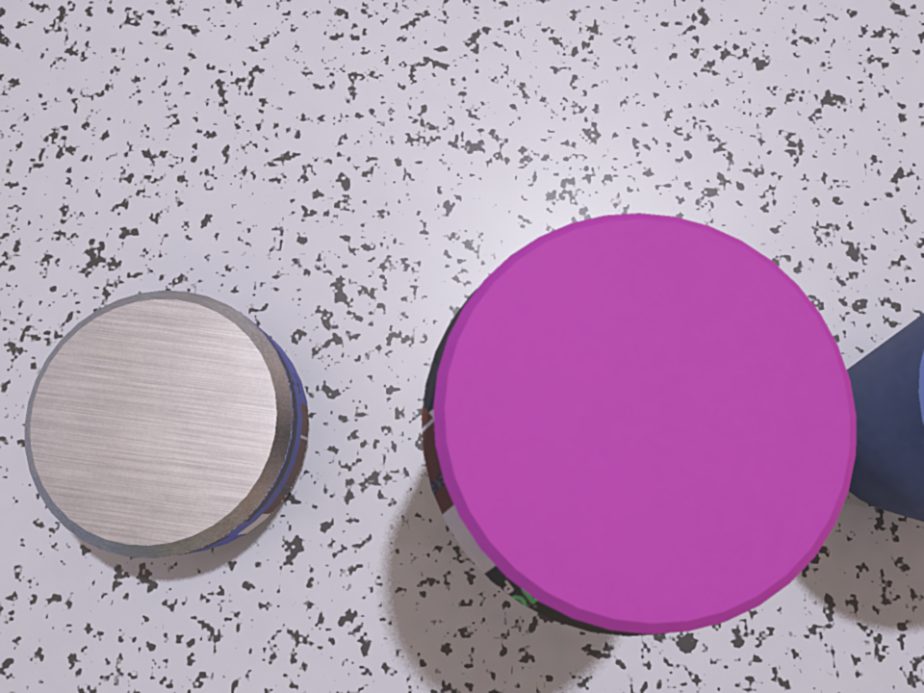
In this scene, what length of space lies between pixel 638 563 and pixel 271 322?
191 millimetres

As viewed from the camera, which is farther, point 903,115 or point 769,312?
point 903,115

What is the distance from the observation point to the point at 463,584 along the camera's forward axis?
0.27m

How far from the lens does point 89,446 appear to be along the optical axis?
24.5 cm

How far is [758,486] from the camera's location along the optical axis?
0.436 feet

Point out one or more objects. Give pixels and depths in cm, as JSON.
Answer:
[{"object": "jar", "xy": [639, 426], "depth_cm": 13.5}]

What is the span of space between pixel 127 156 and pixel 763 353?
0.834 ft

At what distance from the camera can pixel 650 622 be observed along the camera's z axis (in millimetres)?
129

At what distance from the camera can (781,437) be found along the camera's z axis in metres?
0.14

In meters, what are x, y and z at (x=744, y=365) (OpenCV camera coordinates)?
(0.049, 0.003, 0.137)

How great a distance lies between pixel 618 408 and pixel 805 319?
3.7 centimetres

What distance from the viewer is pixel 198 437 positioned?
0.805ft

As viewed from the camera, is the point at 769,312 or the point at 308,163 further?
the point at 308,163

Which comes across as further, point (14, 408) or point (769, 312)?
point (14, 408)

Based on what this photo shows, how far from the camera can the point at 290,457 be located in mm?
254

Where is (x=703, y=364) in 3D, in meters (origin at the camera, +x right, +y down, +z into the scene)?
(0.042, 0.003, 0.137)

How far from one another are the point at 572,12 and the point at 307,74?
107mm

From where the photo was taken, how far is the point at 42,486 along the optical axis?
0.797ft
